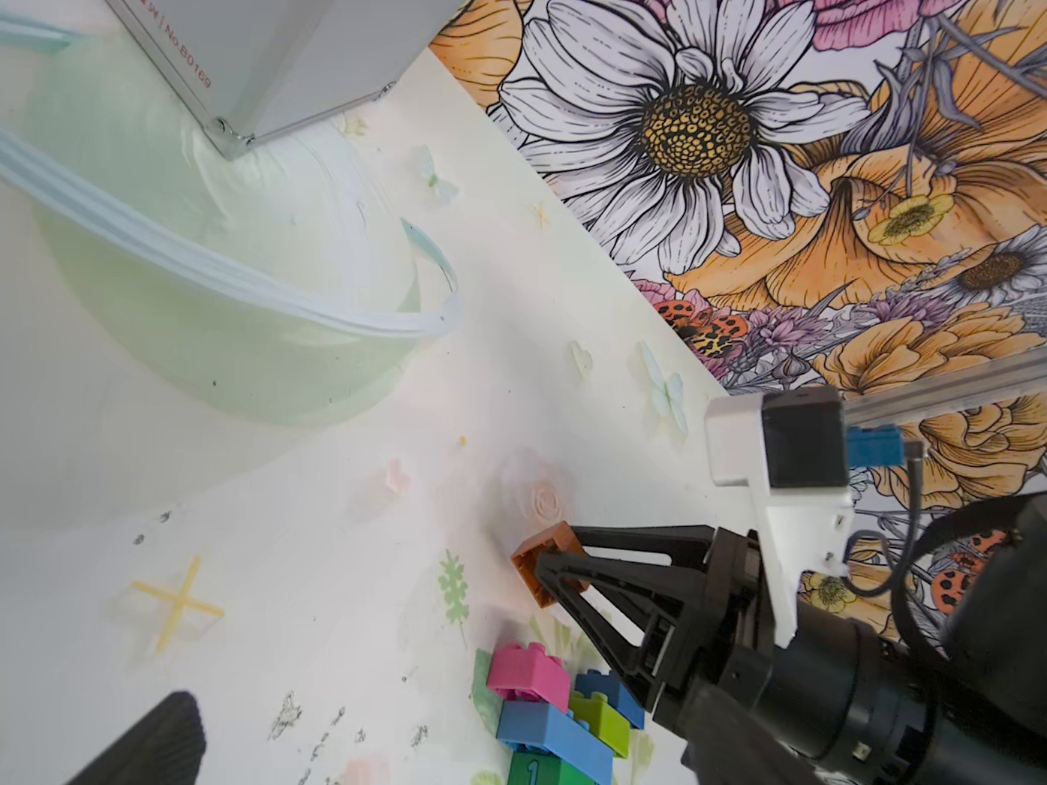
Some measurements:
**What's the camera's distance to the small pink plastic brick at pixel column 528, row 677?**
The distance between the lens and the small pink plastic brick at pixel column 528, row 677 is 26.1 centimeters.

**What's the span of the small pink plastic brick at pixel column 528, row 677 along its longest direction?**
At full length, the small pink plastic brick at pixel column 528, row 677 measures close to 4.2 centimeters.

